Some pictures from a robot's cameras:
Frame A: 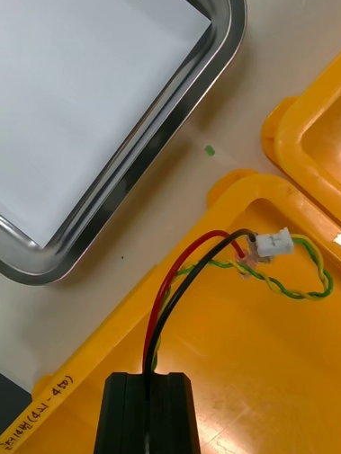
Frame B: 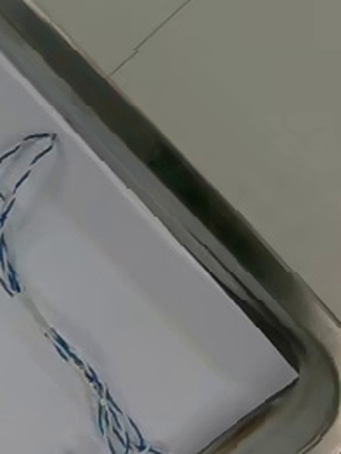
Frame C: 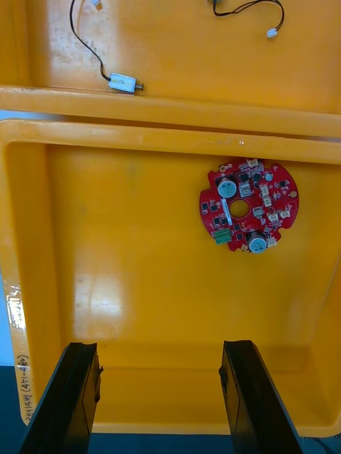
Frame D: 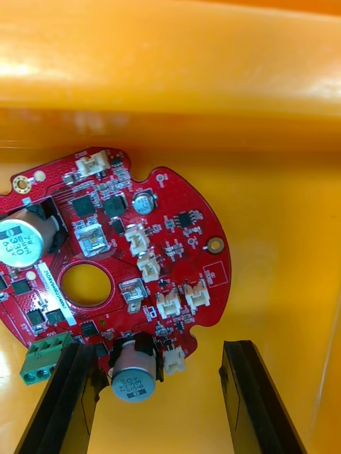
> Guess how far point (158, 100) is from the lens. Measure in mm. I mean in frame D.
Around 40 millimetres.
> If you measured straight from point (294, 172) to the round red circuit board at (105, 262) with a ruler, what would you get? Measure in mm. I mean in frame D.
They're about 84 millimetres apart.
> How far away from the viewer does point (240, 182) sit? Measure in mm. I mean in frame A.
That's 206 millimetres.
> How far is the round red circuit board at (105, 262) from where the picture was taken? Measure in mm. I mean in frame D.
The round red circuit board at (105, 262) sits about 102 millimetres away.
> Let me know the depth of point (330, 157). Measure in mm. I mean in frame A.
It's roughly 265 millimetres from the lens.
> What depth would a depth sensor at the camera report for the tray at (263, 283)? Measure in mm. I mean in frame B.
Approximately 246 millimetres.
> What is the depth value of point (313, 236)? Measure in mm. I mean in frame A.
I'd estimate 217 millimetres.
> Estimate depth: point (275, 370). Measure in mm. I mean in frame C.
Point (275, 370) sits about 349 millimetres away.
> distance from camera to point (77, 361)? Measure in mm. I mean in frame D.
Point (77, 361) sits about 89 millimetres away.
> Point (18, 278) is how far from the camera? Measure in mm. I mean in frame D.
The depth is 100 millimetres.
